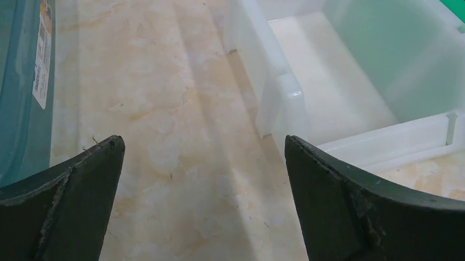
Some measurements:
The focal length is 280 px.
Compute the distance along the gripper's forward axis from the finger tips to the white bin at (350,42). 0.123 meters
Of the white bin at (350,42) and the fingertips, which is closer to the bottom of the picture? the fingertips
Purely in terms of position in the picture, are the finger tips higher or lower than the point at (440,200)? higher
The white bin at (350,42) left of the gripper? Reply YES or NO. NO
